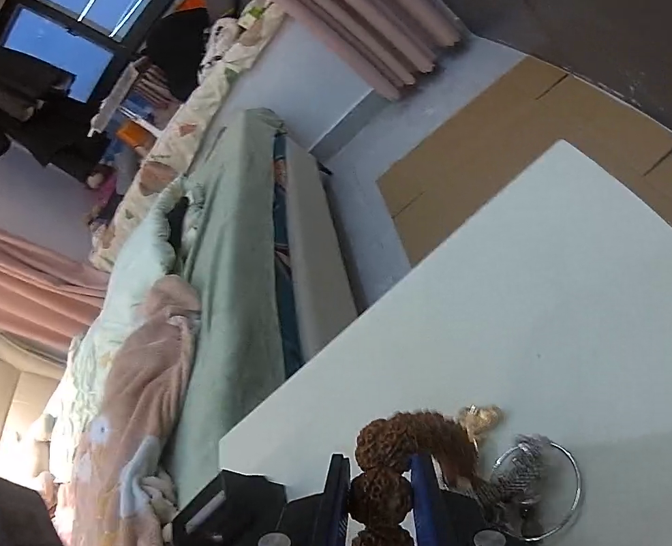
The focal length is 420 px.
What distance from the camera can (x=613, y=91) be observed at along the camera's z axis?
0.779 m

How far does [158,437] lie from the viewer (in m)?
0.524

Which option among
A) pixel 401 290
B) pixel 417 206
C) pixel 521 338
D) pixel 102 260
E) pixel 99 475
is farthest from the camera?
pixel 102 260

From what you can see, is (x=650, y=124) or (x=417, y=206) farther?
(x=417, y=206)

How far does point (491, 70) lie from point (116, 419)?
1426mm

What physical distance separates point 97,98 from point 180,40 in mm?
943

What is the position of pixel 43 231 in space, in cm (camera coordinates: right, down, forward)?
(-163.2, -31.9, 193.0)

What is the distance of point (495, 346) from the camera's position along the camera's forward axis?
23.0cm

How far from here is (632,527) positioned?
120 mm

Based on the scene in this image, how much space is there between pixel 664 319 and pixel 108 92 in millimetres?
2921

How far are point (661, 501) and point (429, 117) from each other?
4.666 feet

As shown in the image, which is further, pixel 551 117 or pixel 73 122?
pixel 73 122

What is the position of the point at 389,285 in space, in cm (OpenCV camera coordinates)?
(13.8, 3.3, 108.6)

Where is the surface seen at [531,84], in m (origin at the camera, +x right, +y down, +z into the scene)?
(0.540, -0.576, 1.043)

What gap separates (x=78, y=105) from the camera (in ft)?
6.756

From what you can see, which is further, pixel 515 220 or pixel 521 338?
pixel 515 220

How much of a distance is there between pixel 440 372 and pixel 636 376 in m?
0.124

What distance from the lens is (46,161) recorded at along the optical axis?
1.738 metres

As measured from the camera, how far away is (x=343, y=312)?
895mm

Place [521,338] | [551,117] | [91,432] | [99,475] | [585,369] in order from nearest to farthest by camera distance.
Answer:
1. [585,369]
2. [521,338]
3. [99,475]
4. [91,432]
5. [551,117]

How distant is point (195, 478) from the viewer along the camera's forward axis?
446 mm

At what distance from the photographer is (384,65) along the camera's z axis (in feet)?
4.712

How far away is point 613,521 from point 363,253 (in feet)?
3.713
